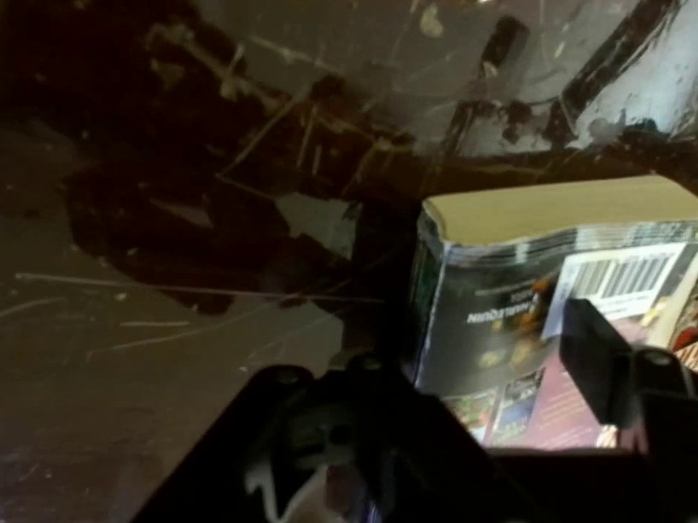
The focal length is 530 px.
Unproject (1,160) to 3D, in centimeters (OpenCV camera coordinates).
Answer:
(-6.2, -1.8, 10.2)

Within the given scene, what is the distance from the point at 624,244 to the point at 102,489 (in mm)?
165

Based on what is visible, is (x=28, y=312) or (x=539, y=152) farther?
(x=539, y=152)

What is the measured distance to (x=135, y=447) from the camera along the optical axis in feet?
0.498

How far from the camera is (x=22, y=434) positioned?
0.443ft

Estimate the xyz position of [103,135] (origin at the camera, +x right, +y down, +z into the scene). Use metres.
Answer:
(-0.047, -0.024, 0.106)

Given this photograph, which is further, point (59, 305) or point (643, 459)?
point (59, 305)

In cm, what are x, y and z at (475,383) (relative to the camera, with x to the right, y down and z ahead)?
(3.8, 3.7, 15.7)

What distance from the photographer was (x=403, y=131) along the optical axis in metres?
0.133

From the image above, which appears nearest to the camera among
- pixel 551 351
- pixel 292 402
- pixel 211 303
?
pixel 292 402

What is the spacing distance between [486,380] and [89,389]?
10.7 centimetres

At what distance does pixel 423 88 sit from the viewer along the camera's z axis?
12.9 centimetres

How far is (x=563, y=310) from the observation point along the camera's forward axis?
0.157m

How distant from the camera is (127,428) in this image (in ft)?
0.483

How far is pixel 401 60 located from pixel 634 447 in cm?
9.6

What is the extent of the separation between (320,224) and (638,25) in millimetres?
107

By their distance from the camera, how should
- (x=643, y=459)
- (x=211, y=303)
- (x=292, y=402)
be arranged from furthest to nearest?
(x=211, y=303) > (x=292, y=402) > (x=643, y=459)

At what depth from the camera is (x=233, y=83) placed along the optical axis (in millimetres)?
111

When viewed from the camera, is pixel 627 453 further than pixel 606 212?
No

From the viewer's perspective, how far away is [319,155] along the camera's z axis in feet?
0.416

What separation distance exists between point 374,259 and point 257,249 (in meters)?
0.034

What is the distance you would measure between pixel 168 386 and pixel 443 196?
0.090m

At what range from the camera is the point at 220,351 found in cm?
14.6
